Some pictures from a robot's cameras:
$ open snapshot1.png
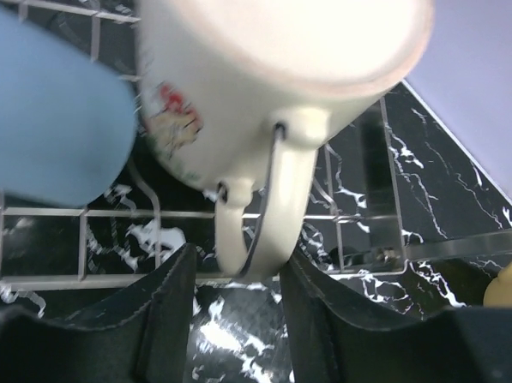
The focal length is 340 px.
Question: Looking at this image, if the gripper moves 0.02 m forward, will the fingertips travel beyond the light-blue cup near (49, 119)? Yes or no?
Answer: No

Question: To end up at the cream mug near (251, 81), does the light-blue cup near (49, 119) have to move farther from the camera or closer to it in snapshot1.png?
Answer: Closer

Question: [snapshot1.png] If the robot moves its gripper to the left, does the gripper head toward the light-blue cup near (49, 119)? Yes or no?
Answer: Yes

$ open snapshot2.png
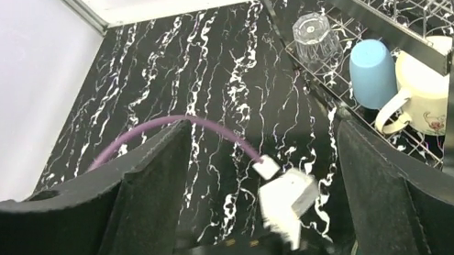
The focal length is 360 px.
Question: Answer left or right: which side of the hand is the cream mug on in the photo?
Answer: Right

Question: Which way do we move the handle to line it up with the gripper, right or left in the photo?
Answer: Left

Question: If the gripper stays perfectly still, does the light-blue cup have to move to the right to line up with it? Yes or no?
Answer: No

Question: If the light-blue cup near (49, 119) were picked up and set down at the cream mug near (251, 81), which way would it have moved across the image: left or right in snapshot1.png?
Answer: Right

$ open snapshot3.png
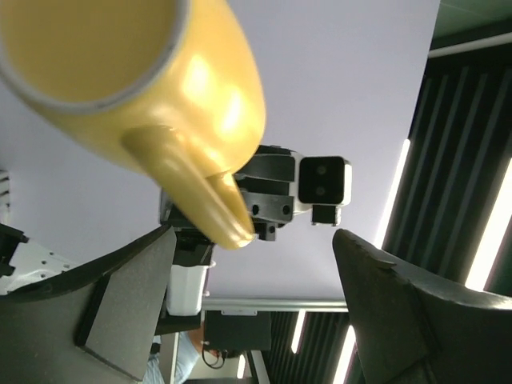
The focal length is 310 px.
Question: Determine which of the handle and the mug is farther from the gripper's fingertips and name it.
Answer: The mug

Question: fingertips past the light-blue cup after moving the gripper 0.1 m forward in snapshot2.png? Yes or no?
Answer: No

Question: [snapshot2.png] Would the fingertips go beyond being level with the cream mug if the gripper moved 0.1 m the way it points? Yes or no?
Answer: No

